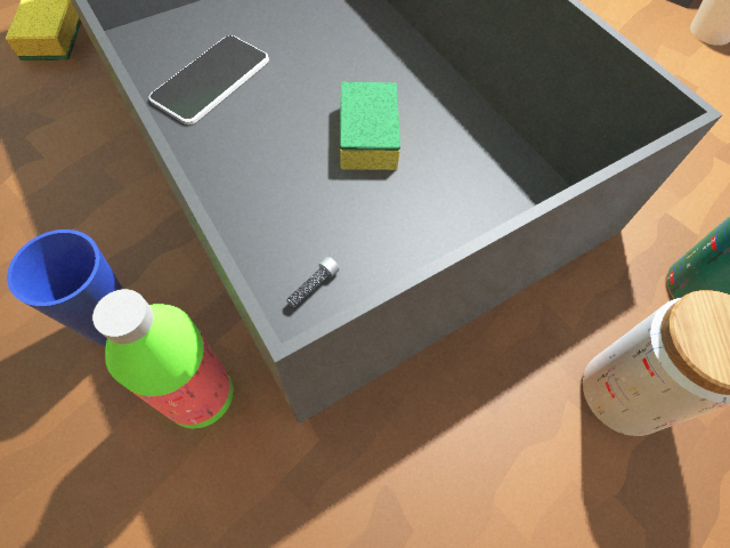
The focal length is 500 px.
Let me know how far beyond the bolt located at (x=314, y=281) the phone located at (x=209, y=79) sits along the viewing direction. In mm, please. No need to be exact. 136 millimetres
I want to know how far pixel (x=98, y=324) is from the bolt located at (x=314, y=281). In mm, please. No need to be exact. 228 millimetres
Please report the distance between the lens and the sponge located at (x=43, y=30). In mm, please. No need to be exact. 628 millimetres
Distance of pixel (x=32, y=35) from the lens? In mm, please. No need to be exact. 622 millimetres
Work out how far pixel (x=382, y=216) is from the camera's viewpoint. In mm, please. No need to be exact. 549 millimetres
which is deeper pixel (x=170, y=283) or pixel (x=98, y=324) pixel (x=170, y=283)
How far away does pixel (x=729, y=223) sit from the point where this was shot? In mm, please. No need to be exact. 439 millimetres
